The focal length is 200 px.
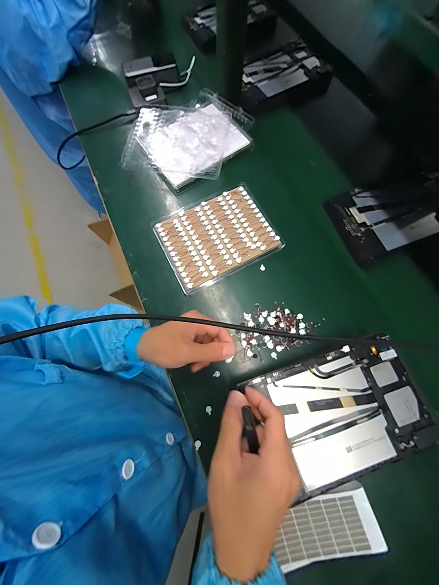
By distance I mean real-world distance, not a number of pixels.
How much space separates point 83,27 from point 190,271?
686mm

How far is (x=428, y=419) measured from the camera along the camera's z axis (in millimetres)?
269

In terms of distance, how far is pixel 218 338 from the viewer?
0.273 m

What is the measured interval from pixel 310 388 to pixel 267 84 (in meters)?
0.704

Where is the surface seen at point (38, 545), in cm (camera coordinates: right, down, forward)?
(-13.5, 18.9, 15.0)

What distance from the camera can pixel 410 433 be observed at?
10.44 inches

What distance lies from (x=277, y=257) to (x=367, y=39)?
148.4 centimetres

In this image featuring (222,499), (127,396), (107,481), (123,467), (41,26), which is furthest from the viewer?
(41,26)

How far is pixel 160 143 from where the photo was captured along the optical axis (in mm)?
428

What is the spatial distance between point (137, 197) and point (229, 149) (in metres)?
0.228

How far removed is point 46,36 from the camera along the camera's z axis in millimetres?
494

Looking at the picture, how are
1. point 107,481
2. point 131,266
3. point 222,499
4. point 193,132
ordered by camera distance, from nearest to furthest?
point 222,499 < point 107,481 < point 131,266 < point 193,132

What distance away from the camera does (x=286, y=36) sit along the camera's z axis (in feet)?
1.964

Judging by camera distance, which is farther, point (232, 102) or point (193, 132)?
point (232, 102)

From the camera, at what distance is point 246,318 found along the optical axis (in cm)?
35.9

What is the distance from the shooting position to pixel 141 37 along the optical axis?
2.068 ft

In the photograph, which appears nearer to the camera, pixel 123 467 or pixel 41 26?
pixel 123 467

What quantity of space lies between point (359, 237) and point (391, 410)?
0.289 m

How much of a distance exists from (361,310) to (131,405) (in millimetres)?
429

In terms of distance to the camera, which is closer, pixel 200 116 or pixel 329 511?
pixel 329 511

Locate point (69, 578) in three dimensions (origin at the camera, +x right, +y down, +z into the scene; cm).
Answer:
(-11.5, 21.9, 15.3)

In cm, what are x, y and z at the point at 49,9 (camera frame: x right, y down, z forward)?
(-39.1, -65.1, 46.0)

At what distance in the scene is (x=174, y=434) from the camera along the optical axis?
14.88 inches
